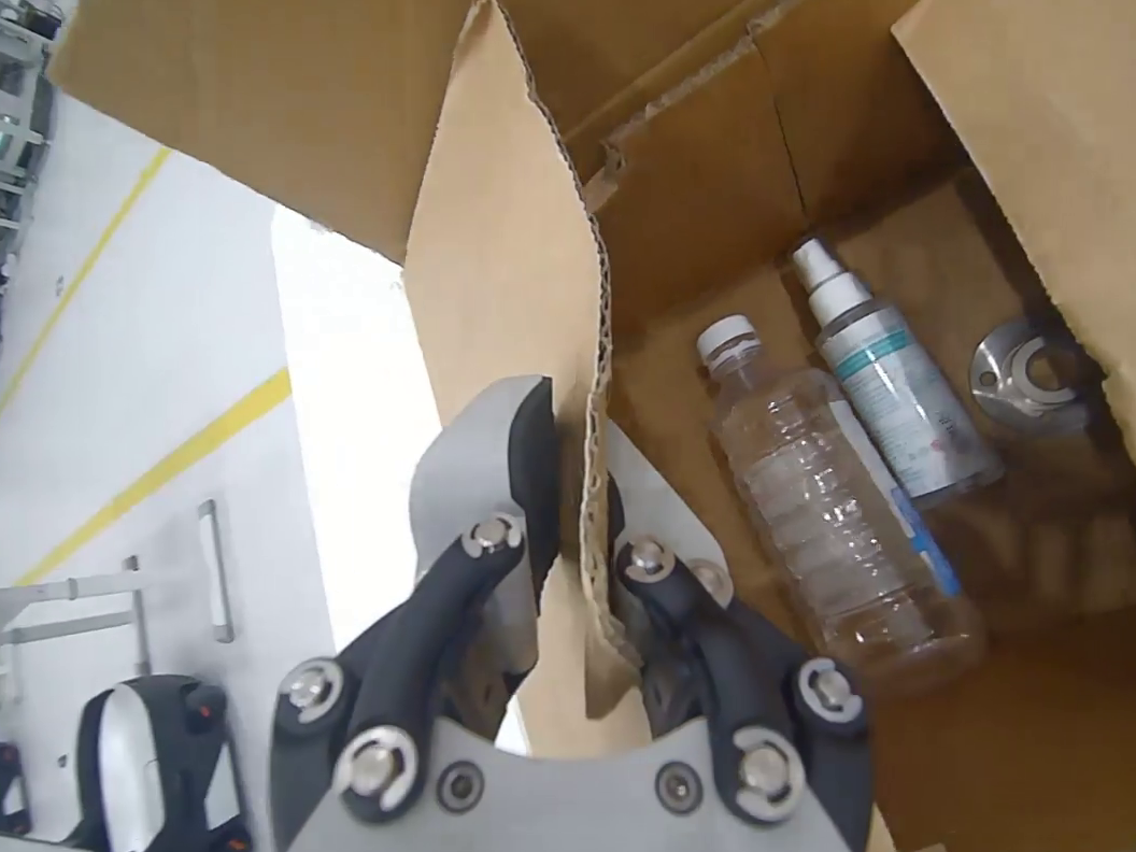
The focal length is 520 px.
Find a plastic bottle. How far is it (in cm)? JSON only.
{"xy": [883, 602], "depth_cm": 24.3}
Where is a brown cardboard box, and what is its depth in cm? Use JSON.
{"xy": [707, 15], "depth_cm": 15.0}
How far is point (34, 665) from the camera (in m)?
2.441
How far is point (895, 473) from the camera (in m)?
0.249
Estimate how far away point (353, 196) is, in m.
0.186
